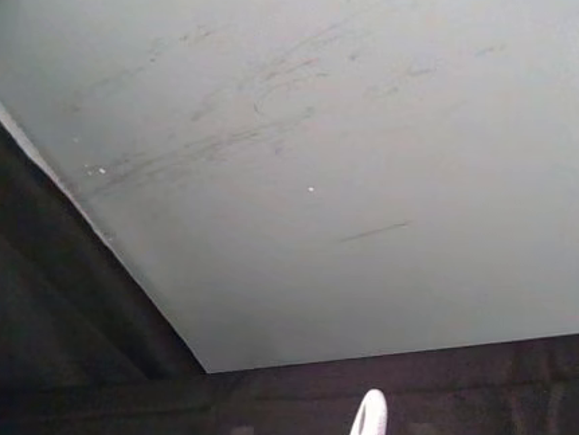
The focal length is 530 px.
From where the picture was taken, the point at [399, 359] is about 416 millimeters away.
From where the picture was taken, the point at [472, 89] is about 595 millimeters away.
From where the picture was taken, the point at [332, 414] is about 404 millimeters away.
From where the picture was taken, the point at [359, 180] is about 708 millimeters away.
From where the picture was taken, the point at [265, 349] is about 971 millimeters away.
From where the picture was taken, the point at [484, 24] is about 557 millimeters away.
The camera's distance to the point at [194, 136] comes out to 760 millimeters.
